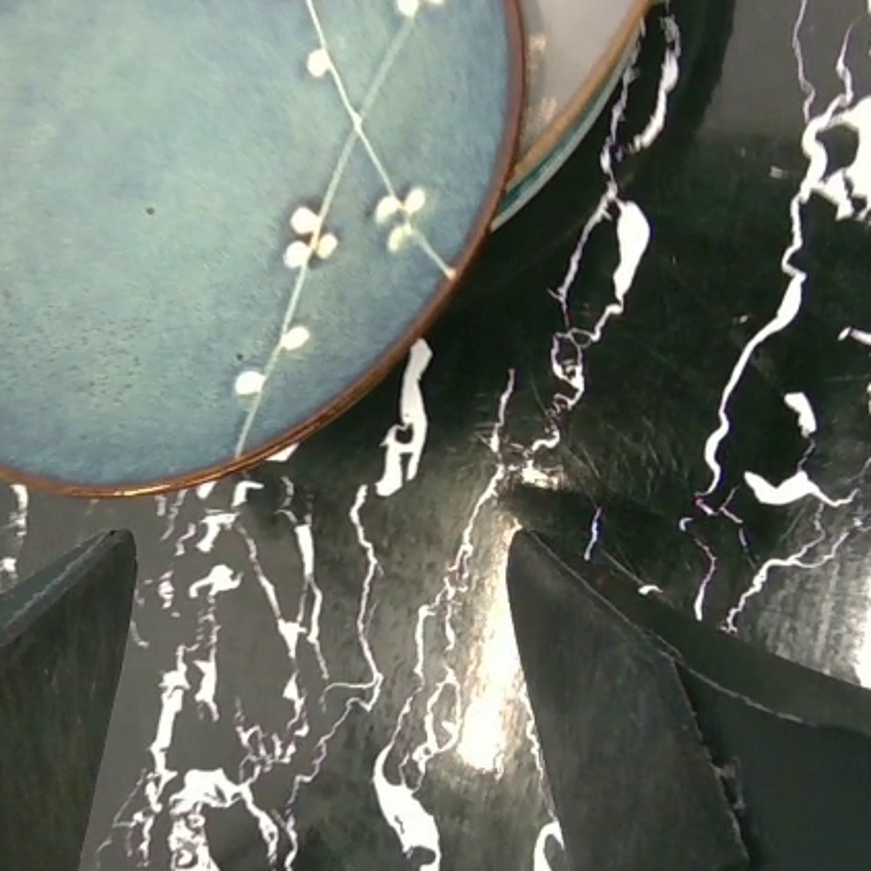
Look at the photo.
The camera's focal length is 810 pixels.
<question>which way to nudge the arm for the racked dark teal plate near 166,188, left or right
[1] left
[2] right</question>
<answer>[1] left</answer>
<question>How far forward must the end effector still travel before its fingertips draw even with the racked dark teal plate near 166,188?
[1] 134 millimetres
[2] 189 millimetres</question>
<answer>[1] 134 millimetres</answer>
